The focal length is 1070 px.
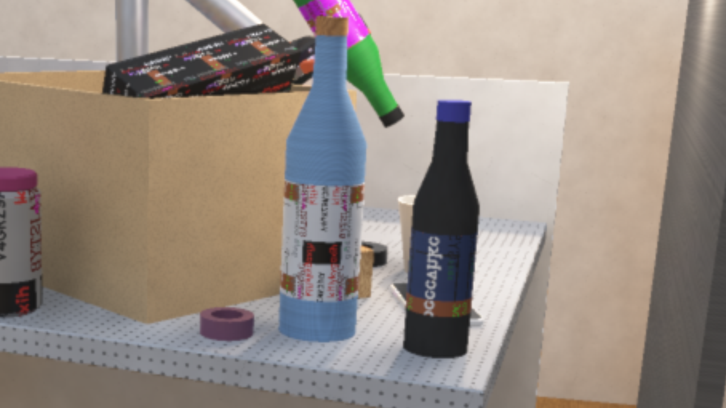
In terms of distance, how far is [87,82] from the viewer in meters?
1.405

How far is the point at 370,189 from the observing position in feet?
5.735

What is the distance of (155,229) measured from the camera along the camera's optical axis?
3.373 ft

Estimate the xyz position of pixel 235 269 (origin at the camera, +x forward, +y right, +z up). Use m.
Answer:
(1.121, -0.133, -0.069)

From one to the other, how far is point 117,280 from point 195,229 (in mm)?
95

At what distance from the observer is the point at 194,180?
3.470 feet

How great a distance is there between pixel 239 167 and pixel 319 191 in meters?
0.143

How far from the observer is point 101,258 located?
107.5 cm

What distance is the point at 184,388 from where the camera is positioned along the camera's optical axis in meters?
1.880

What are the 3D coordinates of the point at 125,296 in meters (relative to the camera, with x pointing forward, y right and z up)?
(1.055, -0.238, -0.092)

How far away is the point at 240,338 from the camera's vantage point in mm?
1005

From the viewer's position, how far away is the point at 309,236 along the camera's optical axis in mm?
1000

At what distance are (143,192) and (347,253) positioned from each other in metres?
0.205

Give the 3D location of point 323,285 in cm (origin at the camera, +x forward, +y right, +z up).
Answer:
(100.7, -3.7, -7.6)

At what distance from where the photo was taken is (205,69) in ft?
3.558
